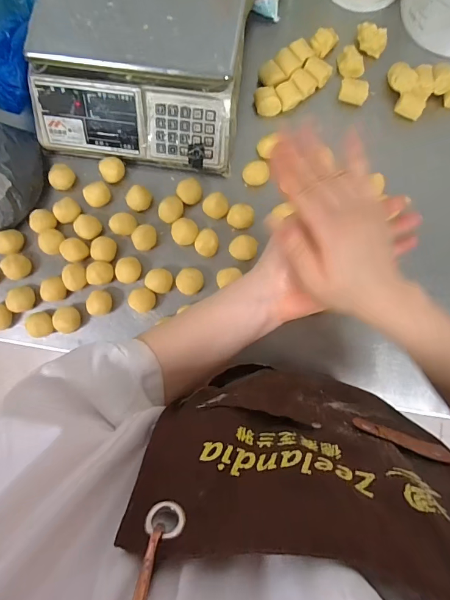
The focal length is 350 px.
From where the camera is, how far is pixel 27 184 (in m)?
0.573

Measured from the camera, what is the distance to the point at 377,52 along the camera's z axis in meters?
0.600

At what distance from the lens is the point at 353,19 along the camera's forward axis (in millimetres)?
628

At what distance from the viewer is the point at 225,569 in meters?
0.185

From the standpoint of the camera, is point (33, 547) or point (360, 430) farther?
point (360, 430)

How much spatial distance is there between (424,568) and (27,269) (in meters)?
0.626

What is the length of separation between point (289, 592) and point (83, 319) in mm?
507

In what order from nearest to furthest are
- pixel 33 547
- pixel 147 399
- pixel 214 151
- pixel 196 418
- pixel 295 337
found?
pixel 33 547 → pixel 196 418 → pixel 147 399 → pixel 214 151 → pixel 295 337

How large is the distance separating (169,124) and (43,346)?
42.5 centimetres

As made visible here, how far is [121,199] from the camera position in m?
0.602

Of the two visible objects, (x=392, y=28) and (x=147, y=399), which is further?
(x=392, y=28)

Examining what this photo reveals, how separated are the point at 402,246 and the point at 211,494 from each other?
252 mm

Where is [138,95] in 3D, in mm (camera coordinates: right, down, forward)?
(-135, -317, 517)

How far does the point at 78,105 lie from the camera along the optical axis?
0.537 m

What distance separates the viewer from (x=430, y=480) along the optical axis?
0.794 feet

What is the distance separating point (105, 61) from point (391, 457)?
1.977 feet

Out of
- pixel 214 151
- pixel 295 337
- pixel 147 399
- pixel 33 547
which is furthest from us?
pixel 295 337

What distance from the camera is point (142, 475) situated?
226mm

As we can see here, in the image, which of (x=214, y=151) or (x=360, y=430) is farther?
(x=214, y=151)

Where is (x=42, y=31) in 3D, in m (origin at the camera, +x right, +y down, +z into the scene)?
(-0.277, -0.408, 0.498)

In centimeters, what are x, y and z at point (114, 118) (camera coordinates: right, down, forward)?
(-18.0, -29.5, 54.5)

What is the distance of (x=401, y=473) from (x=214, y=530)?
12.3 cm

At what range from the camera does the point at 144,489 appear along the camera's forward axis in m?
0.216
